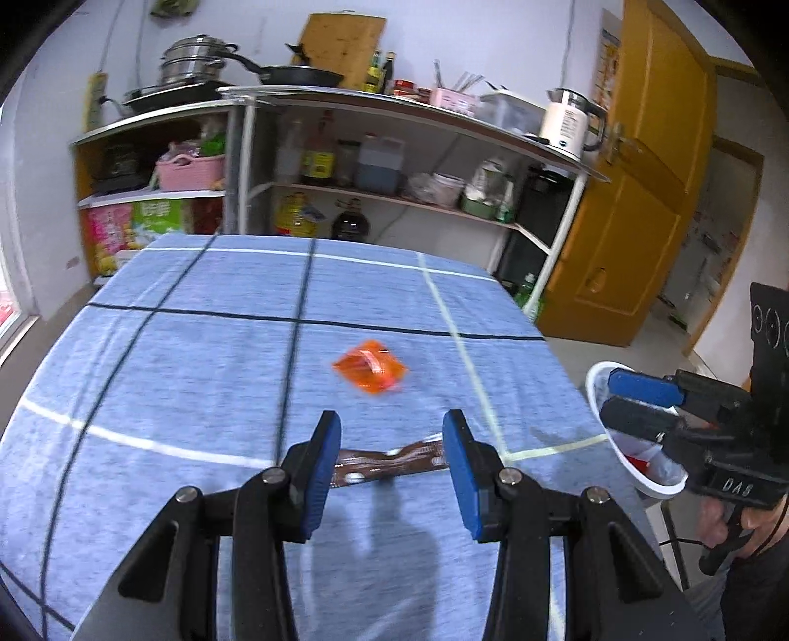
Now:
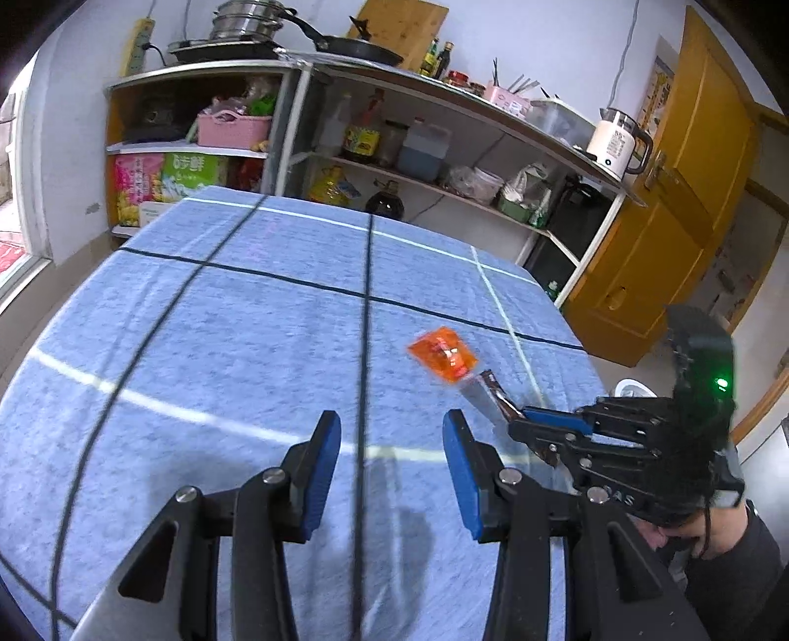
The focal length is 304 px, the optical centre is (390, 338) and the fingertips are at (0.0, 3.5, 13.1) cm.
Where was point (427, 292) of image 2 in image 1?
[362, 307]
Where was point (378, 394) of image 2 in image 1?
[297, 412]
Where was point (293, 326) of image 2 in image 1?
[225, 358]
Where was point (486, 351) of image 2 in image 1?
[421, 358]
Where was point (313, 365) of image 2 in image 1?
[240, 391]
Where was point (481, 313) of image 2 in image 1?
[420, 319]
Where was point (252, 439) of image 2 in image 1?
[183, 460]
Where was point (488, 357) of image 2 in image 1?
[423, 363]
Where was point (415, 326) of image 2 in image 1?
[343, 342]
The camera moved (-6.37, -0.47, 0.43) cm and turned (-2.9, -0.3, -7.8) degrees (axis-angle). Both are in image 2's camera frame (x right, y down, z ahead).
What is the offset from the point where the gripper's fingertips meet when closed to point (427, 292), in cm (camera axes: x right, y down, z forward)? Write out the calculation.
Match in image 1: (362, 307)
Lens distortion: small
With the camera's turn undone = (362, 307) rotated by (2.9, 0.3, 7.8) degrees = (369, 288)
Parallax in x = 369 - 427 = -58 px
Pixels from centre = 369 - 390 = -21 px
Depth = (focal length * move right - pixels from centre * move ahead) / parallax = (304 * (-6.37) - (-21) * 0.43) / (-58) = (-1936.48 - (-9.03)) / (-58) = -1927.45 / (-58) = 33.2 cm
Right of the camera ≈ 4.2 cm
Down from the camera ≈ -5.1 cm
Offset = (right, down, depth) - fingertips = (4.2, -5.1, 33.2) - (0.0, 3.5, 13.1) = (4.2, -8.6, 20.1) cm
Would closing now pinch that exact spot? no
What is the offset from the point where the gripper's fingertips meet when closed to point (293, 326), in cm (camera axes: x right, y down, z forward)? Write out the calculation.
Match in image 1: (225, 358)
Lens distortion: too large to triangulate
Estimated depth ≈ 22.5 cm
Right of the camera ≈ -7.4 cm
Down from the camera ≈ -0.9 cm
Offset = (right, down, depth) - fingertips = (-7.4, -0.9, 22.5) - (0.0, 3.5, 13.1) = (-7.4, -4.4, 9.4) cm
Would closing now pinch that exact spot? no
